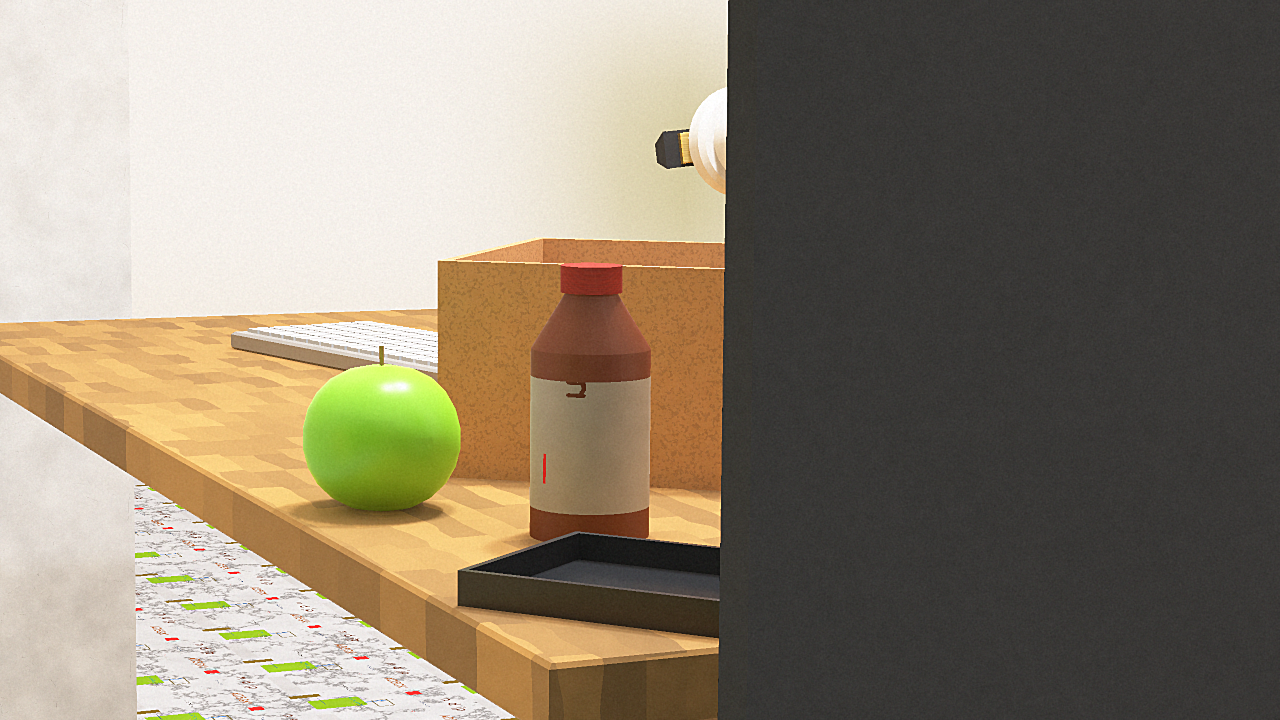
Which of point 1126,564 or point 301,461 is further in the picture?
point 301,461

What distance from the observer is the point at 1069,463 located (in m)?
0.834

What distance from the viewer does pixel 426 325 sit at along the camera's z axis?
2202 mm

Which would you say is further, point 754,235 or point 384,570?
point 384,570

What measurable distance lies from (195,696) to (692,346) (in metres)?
2.114

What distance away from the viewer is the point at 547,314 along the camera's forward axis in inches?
54.08

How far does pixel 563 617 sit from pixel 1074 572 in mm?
272

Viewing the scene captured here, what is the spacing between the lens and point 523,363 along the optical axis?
1380 mm

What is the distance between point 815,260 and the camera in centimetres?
78.5

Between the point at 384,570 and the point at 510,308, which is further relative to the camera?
the point at 510,308

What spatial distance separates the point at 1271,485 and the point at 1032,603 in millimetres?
102

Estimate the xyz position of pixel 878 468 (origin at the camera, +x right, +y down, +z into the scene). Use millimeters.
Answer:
(76, 34, 803)

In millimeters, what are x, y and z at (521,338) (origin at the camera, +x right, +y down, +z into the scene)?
(-65, -12, 1378)

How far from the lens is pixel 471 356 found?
4.548 ft

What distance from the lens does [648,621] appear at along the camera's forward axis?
3.363ft

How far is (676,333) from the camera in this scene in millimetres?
1358

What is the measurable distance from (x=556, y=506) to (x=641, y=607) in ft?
0.608

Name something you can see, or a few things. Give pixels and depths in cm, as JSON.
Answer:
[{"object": "tray", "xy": [604, 569], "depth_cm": 113.1}]
